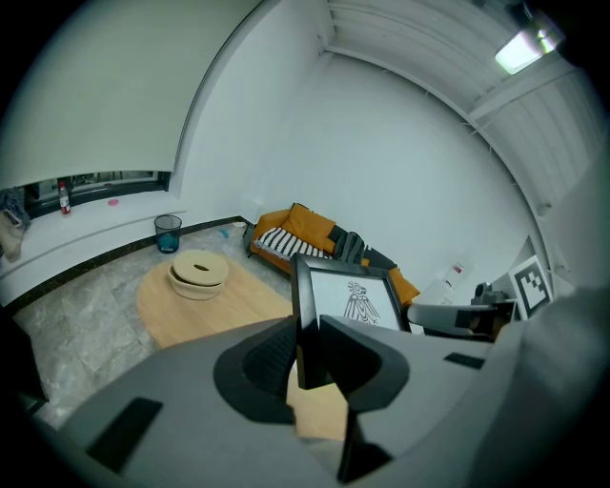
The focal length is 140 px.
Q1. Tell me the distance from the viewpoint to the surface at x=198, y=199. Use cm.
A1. 118.7

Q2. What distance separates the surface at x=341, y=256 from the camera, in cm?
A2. 141.9

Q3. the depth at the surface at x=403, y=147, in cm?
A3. 121.5

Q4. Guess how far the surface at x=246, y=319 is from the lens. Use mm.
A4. 493

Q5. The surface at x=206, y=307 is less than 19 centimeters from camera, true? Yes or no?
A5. no

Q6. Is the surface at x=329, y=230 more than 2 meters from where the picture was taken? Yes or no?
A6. no

